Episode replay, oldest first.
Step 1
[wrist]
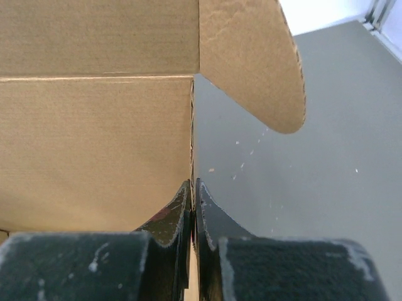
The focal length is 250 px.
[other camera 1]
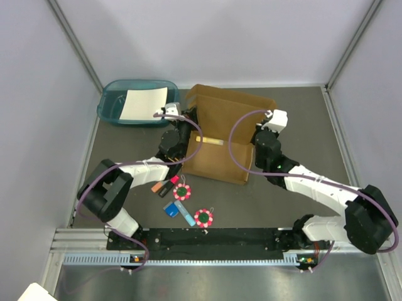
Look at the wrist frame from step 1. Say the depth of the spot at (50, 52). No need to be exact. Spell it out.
Ten centimetres
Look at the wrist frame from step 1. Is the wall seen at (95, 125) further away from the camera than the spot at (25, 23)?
Yep
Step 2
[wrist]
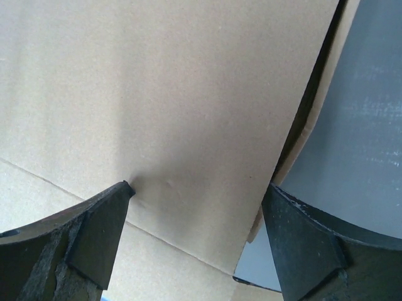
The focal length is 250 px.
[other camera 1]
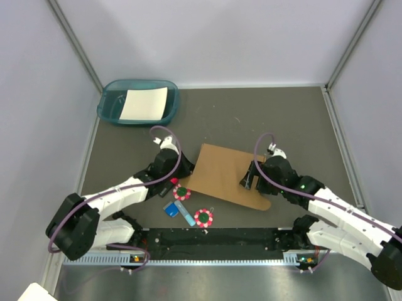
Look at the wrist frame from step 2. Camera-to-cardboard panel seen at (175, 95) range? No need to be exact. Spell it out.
Thirteen centimetres
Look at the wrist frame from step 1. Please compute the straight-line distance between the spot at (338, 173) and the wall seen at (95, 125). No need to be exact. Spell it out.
Thirty-three centimetres
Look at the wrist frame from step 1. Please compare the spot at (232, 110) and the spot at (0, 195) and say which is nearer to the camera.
The spot at (0, 195)
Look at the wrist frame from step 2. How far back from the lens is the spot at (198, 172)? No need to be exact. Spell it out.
Thirteen centimetres
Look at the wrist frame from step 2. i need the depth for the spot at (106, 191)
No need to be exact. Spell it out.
Twelve centimetres
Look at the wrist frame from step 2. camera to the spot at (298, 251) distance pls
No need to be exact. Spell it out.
Ten centimetres
